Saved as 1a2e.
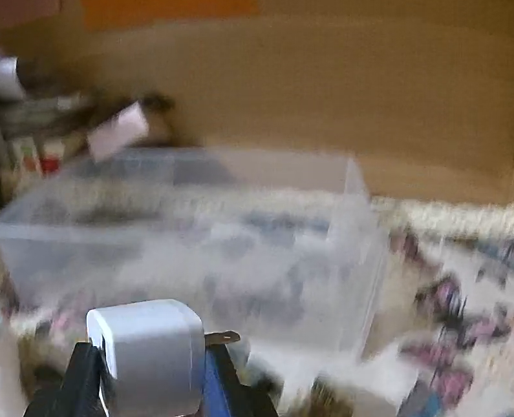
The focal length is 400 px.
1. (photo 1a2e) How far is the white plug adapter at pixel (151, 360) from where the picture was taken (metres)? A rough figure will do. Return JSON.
{"value_m": 0.10}
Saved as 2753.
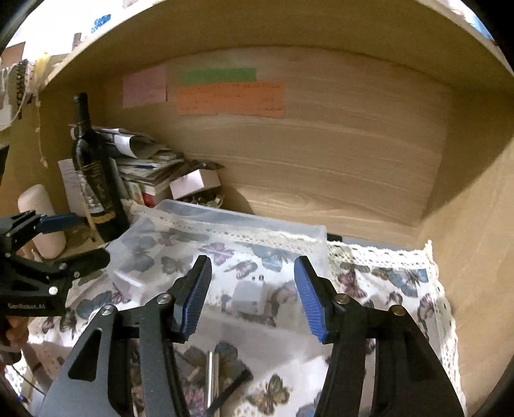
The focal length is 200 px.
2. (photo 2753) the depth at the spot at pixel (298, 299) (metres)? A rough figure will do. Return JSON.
{"value_m": 0.23}
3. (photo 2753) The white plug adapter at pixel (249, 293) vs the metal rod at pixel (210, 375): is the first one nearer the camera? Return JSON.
{"value": false}
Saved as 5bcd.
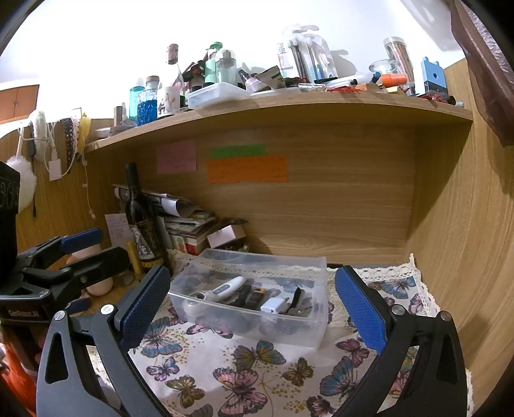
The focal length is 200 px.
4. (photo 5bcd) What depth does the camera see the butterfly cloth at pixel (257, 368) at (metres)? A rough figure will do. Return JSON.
{"value_m": 0.21}
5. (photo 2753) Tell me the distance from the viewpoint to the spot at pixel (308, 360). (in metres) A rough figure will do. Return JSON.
{"value_m": 0.16}
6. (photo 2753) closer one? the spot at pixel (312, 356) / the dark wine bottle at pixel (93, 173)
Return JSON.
{"value": "spot at pixel (312, 356)"}
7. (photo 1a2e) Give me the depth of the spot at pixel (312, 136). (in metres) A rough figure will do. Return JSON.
{"value_m": 0.43}
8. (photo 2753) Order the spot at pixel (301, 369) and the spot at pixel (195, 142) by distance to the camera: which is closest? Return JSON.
{"value": "spot at pixel (301, 369)"}
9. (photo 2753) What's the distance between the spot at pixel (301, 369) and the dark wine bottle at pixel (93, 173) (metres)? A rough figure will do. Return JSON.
{"value_m": 0.38}
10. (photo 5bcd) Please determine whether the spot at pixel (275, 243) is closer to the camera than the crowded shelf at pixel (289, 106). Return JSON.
{"value": false}
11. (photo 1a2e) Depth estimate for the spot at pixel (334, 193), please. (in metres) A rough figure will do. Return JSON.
{"value_m": 0.37}
